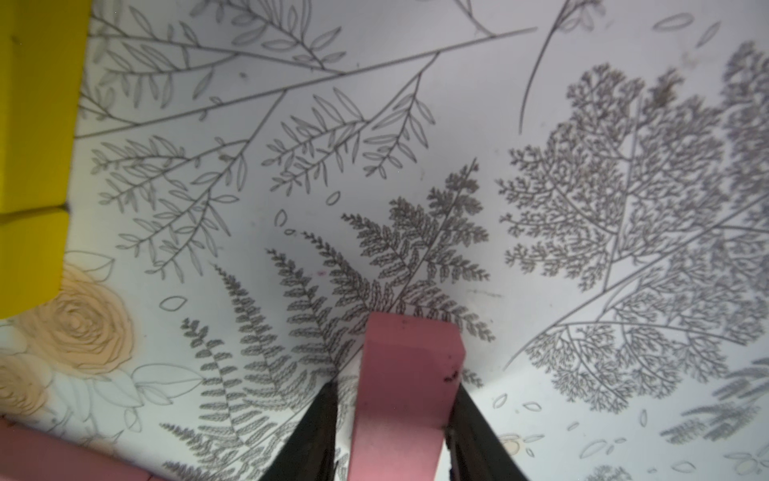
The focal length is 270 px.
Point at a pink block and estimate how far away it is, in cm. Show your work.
Pixel: (412, 348)
Endpoints: (357, 395), (451, 407)
Size in pixels = √((451 - 357)² + (407 - 395)²) = 95 px
True size ≈ 2.8 cm
Distance = focal length × true size / size in pixels = 270 × 2.8 / 95 = 8.0 cm
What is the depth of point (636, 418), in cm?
10.1
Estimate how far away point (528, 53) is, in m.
0.070
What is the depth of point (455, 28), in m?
0.069
